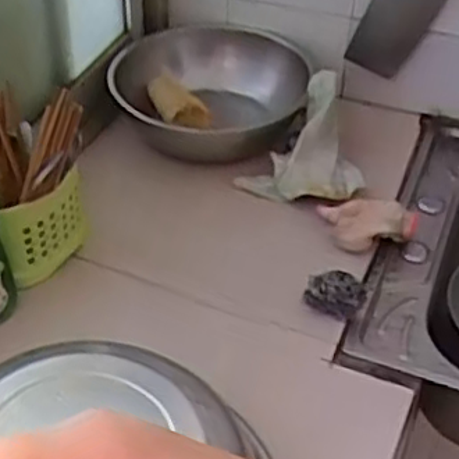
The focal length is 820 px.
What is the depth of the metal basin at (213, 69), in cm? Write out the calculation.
Endpoints: (106, 77), (311, 77)
Physical size ≈ 32.4 cm
Apparent size = 311 - 106 = 205 px
Depth = focal length * physical size / apparent size = 820 * 32.4 / 205 = 129.6 cm
